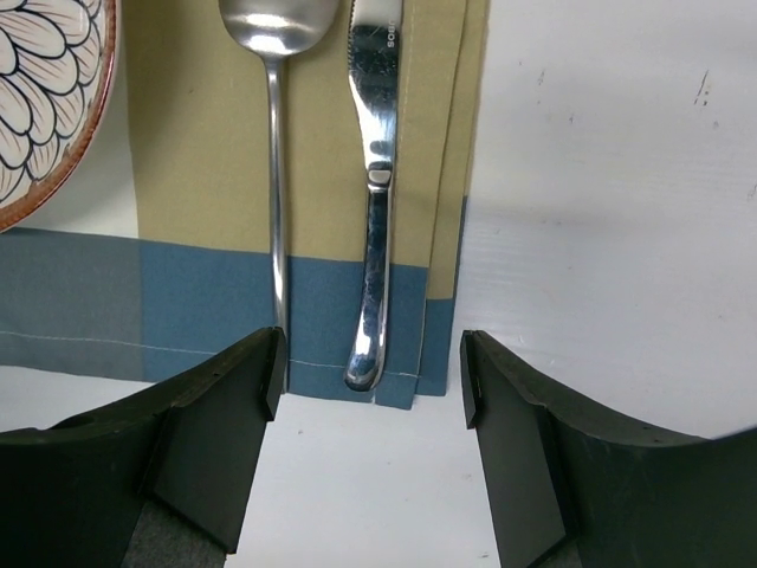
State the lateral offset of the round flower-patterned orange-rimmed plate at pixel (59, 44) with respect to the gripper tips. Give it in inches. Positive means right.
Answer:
-5.2
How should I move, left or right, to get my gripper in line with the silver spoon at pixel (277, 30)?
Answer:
left
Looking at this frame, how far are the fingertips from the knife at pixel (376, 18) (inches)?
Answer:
5.4
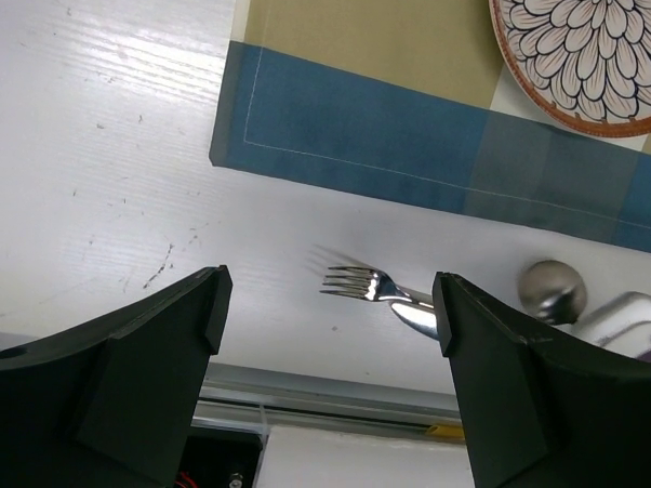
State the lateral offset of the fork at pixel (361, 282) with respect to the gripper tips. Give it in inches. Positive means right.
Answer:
0.7
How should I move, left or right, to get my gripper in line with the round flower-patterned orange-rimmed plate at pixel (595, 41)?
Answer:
right
